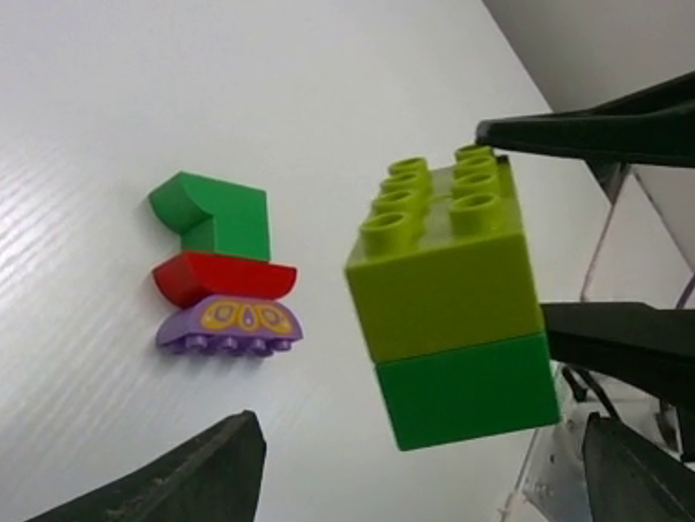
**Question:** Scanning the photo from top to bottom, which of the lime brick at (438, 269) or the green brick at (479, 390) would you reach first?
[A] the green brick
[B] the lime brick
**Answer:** [B] the lime brick

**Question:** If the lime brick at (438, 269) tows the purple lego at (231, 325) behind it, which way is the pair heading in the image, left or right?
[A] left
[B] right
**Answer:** [B] right

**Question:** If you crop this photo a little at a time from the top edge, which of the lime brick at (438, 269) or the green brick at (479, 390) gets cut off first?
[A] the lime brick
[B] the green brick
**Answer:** [A] the lime brick

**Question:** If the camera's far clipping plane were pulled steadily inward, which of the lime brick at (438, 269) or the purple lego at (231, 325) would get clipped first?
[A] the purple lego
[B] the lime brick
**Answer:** [A] the purple lego

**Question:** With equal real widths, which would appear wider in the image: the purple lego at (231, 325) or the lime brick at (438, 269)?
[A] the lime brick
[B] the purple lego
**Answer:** [A] the lime brick

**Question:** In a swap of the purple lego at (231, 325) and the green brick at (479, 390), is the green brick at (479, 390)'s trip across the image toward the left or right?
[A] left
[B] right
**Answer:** [A] left

